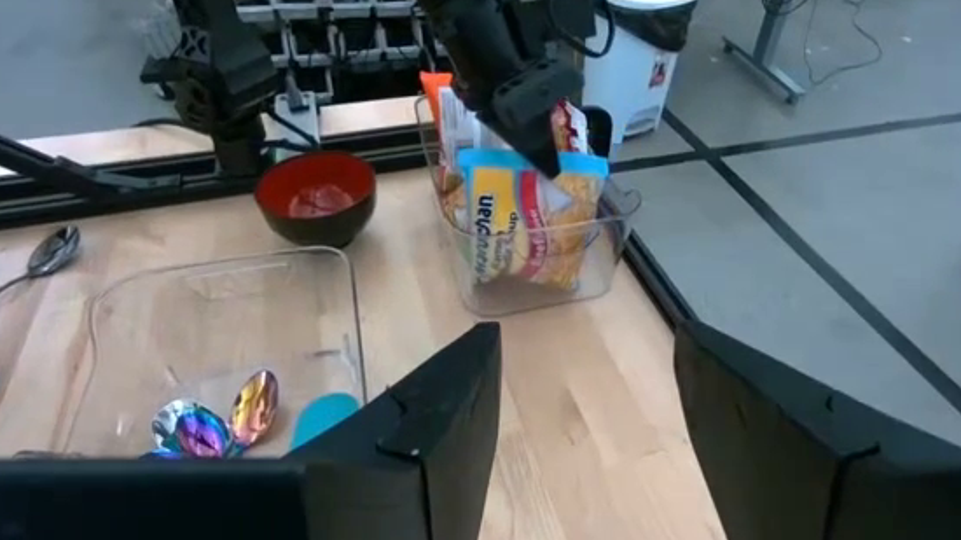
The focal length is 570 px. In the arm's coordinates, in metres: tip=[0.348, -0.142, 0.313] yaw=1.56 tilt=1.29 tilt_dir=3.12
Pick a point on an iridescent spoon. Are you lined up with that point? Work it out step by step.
Iridescent spoon: at (255, 401)
Going straight down, the gripper lands: below the image
Offset right in the image ≈ -0.204 m
Offset up in the image ≈ 0.187 m
Image right, in the arm's axes = (cos(yaw), sin(yaw)) = (cos(1.56), sin(1.56)) = (0.011, 1.000)
Image up, in the arm's axes = (-sin(yaw), cos(yaw)) = (-1.000, 0.011)
Move = offset right · image right + offset up · image up = -0.204 · (0.011, 1.000) + 0.187 · (-1.000, 0.011) = (-0.189, -0.202) m
Goal = tip + move = (0.348, -0.142) + (-0.189, -0.202) = (0.159, -0.344) m
Distance to move = √((-0.189)² + (-0.202)²) = 0.277 m
Lined up (within 0.02 m)? 0.277 ≥ 0.02, so no
